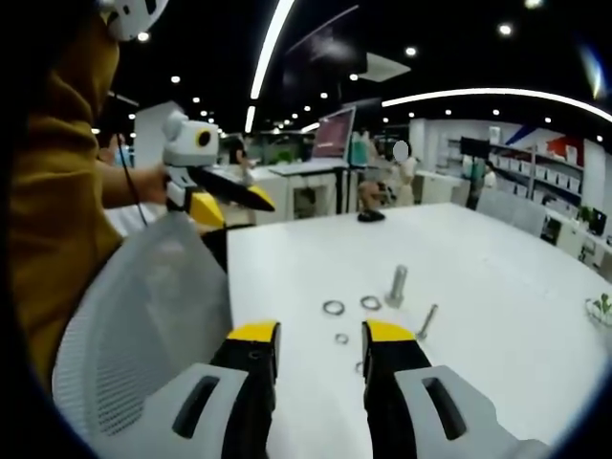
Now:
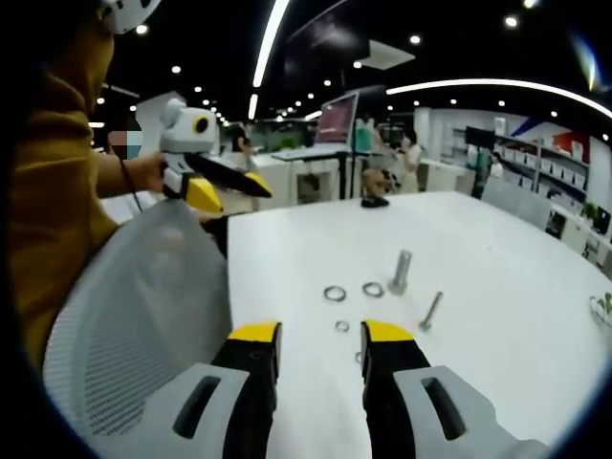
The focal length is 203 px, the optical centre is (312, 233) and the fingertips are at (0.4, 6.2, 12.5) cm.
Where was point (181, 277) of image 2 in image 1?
[183, 291]
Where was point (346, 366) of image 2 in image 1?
[346, 378]
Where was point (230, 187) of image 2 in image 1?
[233, 201]
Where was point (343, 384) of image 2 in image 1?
[342, 397]
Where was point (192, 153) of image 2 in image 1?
[195, 167]
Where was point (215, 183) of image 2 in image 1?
[217, 196]
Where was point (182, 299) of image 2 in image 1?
[185, 312]
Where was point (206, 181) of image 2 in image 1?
[208, 195]
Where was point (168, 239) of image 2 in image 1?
[169, 253]
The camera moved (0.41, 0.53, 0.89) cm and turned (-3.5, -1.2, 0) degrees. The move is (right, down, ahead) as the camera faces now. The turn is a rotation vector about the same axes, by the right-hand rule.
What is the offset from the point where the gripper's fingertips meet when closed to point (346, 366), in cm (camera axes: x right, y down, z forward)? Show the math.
Same point in image 1: (346, 378)
Lens distortion: too large to triangulate
Estimated depth ≈ 18.4 cm
Right of the camera ≈ 3.7 cm
Down from the camera ≈ 14.4 cm
Offset = (right, down, depth) − fingertips = (3.7, 14.4, 18.4) − (0.4, 6.2, 12.5) = (3.3, 8.2, 5.9) cm
Between the fingers? no
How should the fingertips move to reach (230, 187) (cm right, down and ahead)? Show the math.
Same point in image 1: (233, 201)
Lens distortion: small
Without the rotation = (233, 201) rotated by (3.5, 1.2, 0) degrees = (237, 188)
Parallax in x = 237 − 230 = 7 px, too small to triangulate
Estimated depth ≈ 27.0 cm
Right of the camera ≈ -11.8 cm
Down from the camera ≈ -6.6 cm
Offset = (right, down, depth) − fingertips = (-11.8, -6.6, 27.0) − (0.4, 6.2, 12.5) = (-12.2, -12.8, 14.5) cm
Between the fingers? no
